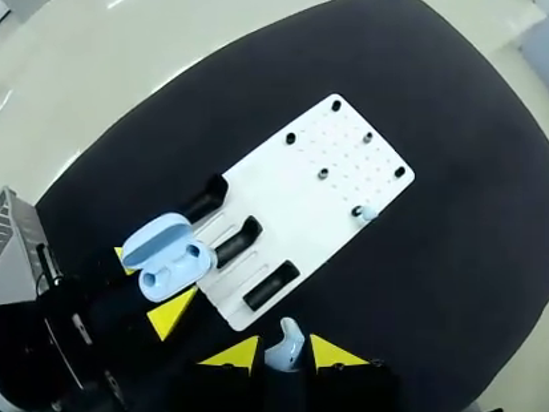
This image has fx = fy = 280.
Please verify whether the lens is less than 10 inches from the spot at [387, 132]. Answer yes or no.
No.
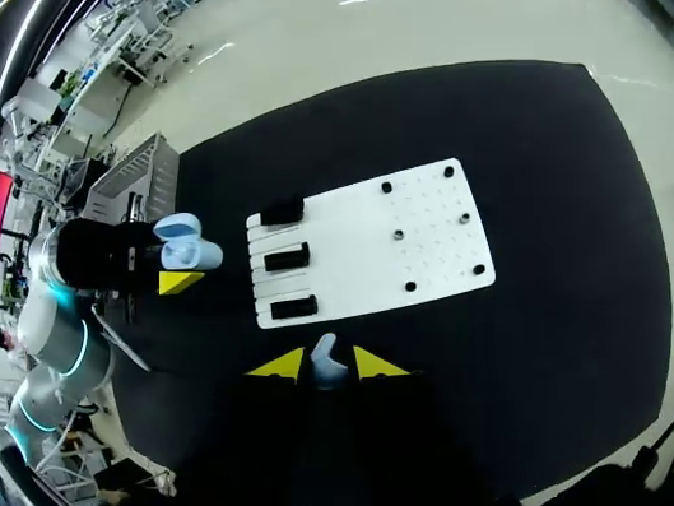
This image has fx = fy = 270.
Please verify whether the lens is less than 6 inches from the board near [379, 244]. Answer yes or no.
No.
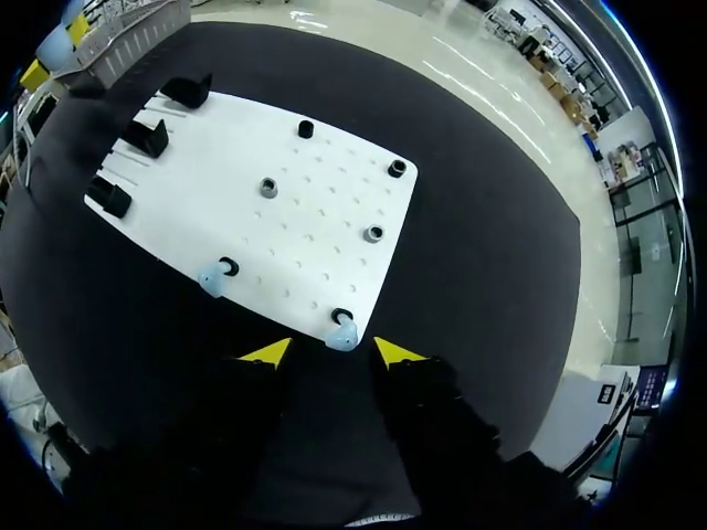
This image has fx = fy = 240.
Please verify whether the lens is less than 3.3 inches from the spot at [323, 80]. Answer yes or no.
No.
